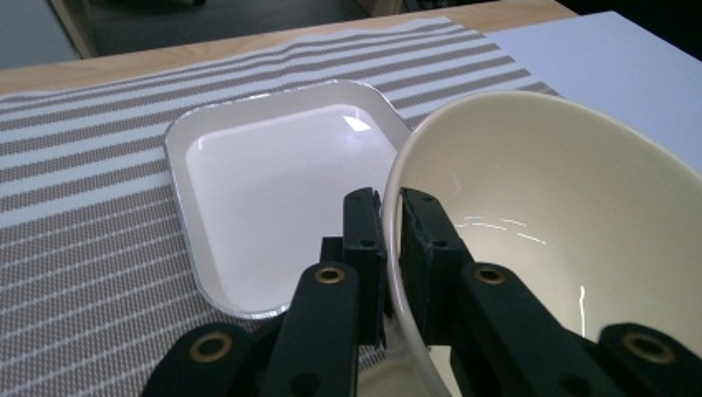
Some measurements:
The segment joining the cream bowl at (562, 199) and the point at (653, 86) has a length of 29.8 cm.
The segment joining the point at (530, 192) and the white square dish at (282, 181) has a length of 14.1 cm.
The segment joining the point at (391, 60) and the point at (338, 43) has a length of 5.6 cm.
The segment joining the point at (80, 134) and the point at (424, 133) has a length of 23.2 cm.
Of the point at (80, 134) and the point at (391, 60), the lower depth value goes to the point at (80, 134).
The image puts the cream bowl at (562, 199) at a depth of 16.4 cm.
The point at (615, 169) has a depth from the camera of 14.4 cm.
